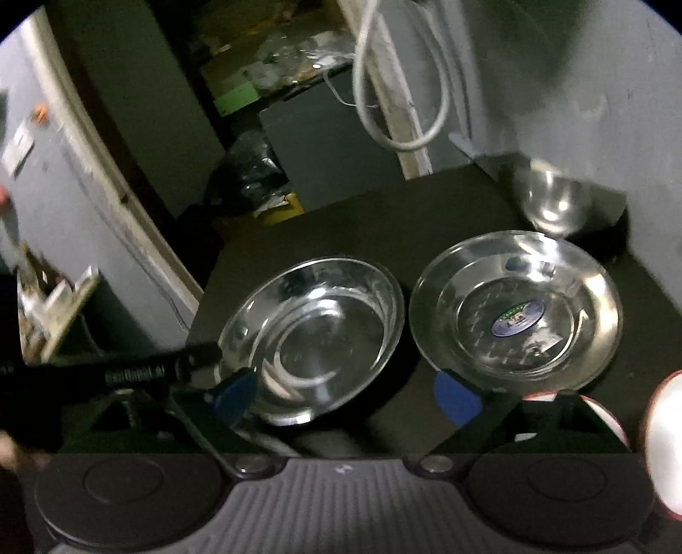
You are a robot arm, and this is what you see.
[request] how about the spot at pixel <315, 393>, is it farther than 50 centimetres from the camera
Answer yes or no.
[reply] No
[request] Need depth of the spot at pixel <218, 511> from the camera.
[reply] About 4.0 centimetres
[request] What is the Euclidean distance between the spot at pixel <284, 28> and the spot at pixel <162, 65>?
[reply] About 71.7 centimetres
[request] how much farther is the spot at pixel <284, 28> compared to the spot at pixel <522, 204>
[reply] About 103.9 centimetres
